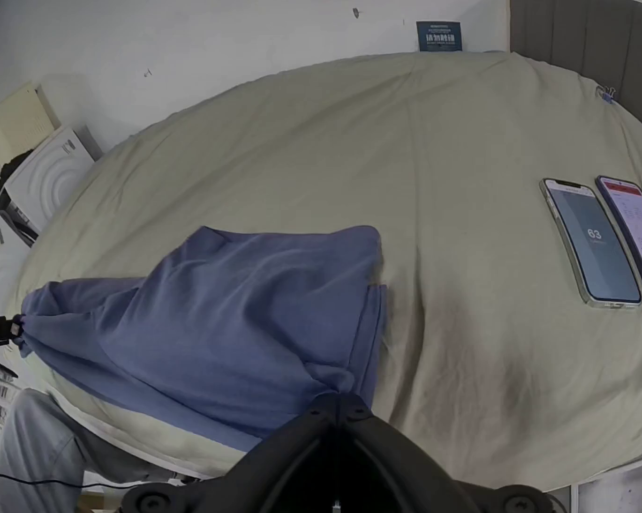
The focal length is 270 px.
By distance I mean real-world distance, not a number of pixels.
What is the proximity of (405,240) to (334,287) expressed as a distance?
0.07 meters

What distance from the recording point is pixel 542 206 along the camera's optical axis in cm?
18.8

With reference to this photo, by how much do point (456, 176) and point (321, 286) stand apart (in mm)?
174

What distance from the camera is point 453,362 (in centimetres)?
13.5

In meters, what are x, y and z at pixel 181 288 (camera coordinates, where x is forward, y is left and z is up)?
(0.211, 0.122, -0.025)

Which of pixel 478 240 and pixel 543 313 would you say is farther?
pixel 478 240

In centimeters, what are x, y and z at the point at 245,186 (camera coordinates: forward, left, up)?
(31.3, 9.3, 8.7)

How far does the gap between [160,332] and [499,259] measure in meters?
0.27

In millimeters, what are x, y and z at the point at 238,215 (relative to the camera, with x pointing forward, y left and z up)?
(278, 89, 45)

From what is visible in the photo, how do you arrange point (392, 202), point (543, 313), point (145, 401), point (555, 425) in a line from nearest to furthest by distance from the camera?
point (555, 425), point (543, 313), point (145, 401), point (392, 202)

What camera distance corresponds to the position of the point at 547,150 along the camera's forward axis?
0.23 m

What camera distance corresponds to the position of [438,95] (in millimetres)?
366

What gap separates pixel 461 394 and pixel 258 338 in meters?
0.13

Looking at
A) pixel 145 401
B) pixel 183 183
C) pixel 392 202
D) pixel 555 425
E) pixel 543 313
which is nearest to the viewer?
pixel 555 425

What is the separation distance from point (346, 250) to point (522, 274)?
135mm

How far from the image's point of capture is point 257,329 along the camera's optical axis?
0.554 ft

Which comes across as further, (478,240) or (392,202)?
(392,202)

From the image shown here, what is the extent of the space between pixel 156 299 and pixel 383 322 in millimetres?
195

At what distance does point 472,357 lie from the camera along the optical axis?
13.4 centimetres

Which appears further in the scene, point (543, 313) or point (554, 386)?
point (543, 313)

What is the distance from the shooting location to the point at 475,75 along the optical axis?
0.42 metres

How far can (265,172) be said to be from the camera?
0.32 m

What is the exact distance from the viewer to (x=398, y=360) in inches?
5.72
